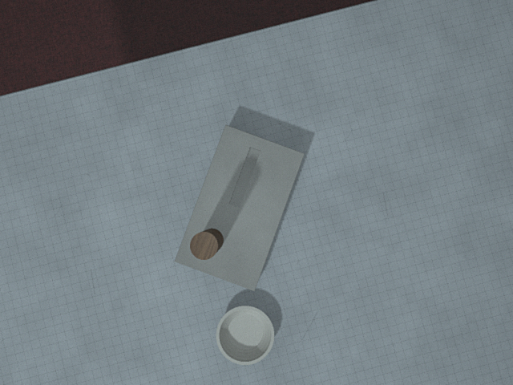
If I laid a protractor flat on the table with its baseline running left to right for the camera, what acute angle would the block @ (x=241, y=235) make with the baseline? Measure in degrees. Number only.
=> 70
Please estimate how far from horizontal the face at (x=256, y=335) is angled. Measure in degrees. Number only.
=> 0
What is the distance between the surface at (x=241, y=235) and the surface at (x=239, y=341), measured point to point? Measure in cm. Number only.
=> 12.2
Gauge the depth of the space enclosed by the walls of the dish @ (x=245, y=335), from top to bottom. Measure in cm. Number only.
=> 1.3
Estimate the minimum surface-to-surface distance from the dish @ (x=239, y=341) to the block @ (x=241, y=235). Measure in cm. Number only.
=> 1.9
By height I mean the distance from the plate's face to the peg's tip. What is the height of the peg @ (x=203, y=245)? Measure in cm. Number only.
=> 6.5
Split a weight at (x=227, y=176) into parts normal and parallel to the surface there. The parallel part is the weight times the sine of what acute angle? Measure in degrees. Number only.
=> 0
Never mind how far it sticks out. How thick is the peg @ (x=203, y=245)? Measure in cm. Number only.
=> 2.6
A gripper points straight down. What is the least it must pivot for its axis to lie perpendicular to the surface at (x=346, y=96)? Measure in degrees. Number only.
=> 0
